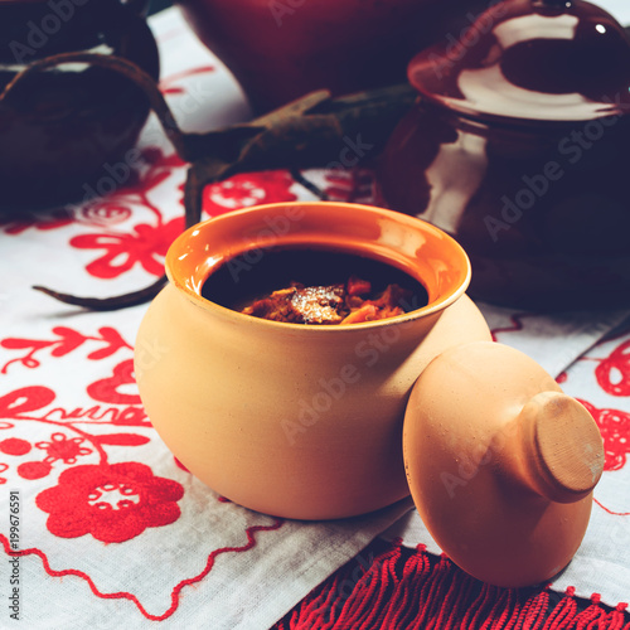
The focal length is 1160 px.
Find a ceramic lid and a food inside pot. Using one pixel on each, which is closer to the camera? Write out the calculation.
Ceramic lid: at (499, 463), depth ≈ 39.7 cm
Food inside pot: at (313, 286), depth ≈ 49.2 cm
Comparison: 39.7 < 49.2
Closer to the camera: ceramic lid
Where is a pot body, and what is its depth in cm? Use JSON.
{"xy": [295, 378], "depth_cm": 41.3}
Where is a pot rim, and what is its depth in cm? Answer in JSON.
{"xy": [326, 237], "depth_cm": 48.4}
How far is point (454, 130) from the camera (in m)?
0.591
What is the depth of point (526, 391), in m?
0.407
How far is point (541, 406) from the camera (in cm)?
39.2
